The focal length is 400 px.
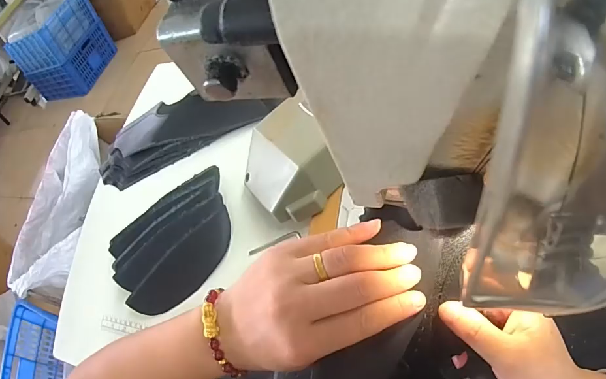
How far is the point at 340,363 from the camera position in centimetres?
23.4

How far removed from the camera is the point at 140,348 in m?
0.270

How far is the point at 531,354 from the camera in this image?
19.9 centimetres

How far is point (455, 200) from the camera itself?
111mm

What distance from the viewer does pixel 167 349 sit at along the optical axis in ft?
0.868
